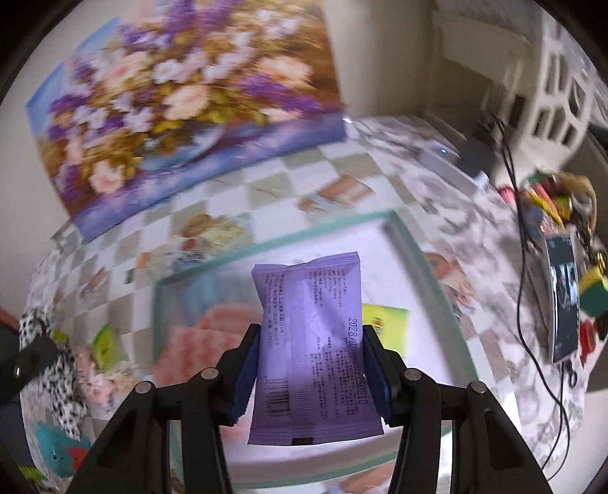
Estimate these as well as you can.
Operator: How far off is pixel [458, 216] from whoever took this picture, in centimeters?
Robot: The camera is 26.6 centimeters from pixel [458, 216].
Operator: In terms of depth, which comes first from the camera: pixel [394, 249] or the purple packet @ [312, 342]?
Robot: The purple packet @ [312, 342] is nearer.
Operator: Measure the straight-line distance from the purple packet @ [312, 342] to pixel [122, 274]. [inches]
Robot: It comes to 13.8 inches.
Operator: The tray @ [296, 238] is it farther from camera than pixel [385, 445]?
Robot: Yes
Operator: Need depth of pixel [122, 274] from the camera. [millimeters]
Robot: I'd say 284 millimeters.
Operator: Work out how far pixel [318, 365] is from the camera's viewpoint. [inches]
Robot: Somewhere near 3.8 inches.
